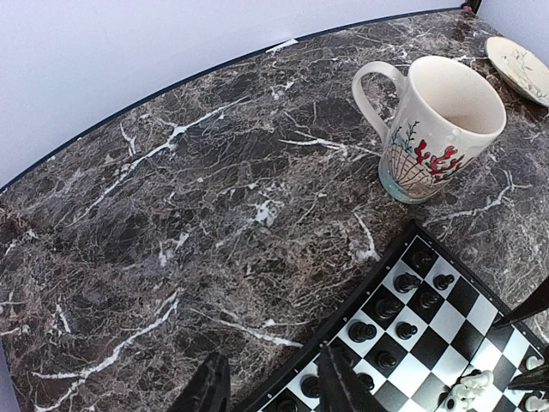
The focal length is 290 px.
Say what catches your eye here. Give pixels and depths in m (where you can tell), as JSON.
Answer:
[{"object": "small plate", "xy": [519, 69]}, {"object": "cream mug", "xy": [437, 129], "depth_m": 0.188}]

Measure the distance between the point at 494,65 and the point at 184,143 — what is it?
1.777 feet

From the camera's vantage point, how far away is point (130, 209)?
0.32 m

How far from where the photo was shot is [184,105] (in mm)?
383

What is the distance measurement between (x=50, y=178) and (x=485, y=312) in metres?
0.58

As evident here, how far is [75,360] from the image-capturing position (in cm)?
24.9

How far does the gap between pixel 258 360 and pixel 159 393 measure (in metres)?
0.11

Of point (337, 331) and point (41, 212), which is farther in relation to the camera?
point (41, 212)

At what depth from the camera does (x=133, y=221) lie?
314mm

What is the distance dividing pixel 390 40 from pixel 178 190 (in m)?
0.43

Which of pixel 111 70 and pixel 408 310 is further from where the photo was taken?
pixel 111 70

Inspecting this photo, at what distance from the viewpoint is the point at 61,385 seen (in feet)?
0.77

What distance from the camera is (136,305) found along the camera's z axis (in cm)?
27.4

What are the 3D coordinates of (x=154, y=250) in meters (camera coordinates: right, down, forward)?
(-0.120, 0.046, 0.299)

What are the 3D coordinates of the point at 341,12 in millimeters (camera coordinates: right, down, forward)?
(134, -349, 439)

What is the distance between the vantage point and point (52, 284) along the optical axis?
287mm

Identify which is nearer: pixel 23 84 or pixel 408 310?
pixel 408 310

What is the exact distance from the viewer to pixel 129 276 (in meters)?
0.29
